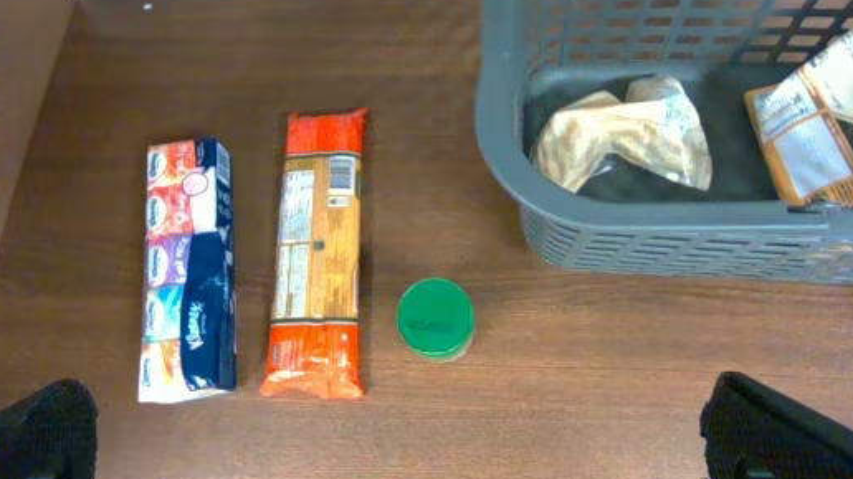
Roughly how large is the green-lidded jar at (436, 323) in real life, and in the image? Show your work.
True span: about 6.8 cm
Edges: (436, 278), (436, 359)
Span in the image = 359 - 278 = 81 px
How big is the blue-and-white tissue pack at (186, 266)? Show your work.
True span: about 26.4 cm
Edges: (186, 141), (186, 400)
Span in the image = 400 - 141 = 259 px
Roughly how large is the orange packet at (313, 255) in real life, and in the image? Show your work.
True span: about 29.7 cm
Edges: (313, 395), (314, 114)
Span in the image = sqrt((314 - 313)^2 + (395 - 114)^2) = 281 px
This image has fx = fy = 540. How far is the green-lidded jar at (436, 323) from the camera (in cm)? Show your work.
Depth = focal length * true span / span in the image = 540 * 6.8 / 81 = 45.3 cm
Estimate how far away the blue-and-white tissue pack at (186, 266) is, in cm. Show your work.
Depth = focal length * true span / span in the image = 540 * 26.4 / 259 = 55.0 cm
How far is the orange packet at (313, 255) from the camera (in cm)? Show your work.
Depth = focal length * true span / span in the image = 540 * 29.7 / 281 = 57.1 cm
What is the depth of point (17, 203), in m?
0.63
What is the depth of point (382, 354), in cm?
53.1
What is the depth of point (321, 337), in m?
0.51
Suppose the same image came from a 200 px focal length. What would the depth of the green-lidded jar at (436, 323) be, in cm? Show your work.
Depth = focal length * true span / span in the image = 200 * 6.8 / 81 = 16.8 cm
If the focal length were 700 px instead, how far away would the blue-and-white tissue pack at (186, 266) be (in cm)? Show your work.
Depth = focal length * true span / span in the image = 700 * 26.4 / 259 = 71.4 cm
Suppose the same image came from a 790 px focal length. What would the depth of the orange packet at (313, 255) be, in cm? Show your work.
Depth = focal length * true span / span in the image = 790 * 29.7 / 281 = 83.5 cm
